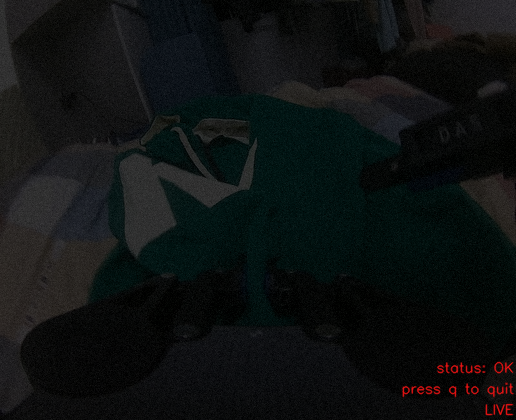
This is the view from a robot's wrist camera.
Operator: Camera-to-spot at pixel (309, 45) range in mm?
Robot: 2041mm
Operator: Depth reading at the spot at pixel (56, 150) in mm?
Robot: 943mm
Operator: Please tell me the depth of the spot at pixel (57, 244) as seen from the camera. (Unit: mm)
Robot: 383mm
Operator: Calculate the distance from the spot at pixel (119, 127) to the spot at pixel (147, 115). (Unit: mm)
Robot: 182mm
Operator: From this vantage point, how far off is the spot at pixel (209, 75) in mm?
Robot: 1164mm
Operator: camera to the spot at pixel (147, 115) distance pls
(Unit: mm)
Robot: 1173mm
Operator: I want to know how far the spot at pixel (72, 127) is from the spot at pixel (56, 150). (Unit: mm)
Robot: 215mm
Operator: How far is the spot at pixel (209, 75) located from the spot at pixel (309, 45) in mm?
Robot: 1469mm
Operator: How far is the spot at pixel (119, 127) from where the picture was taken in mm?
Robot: 1177mm
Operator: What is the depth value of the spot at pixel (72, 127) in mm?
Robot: 1078mm
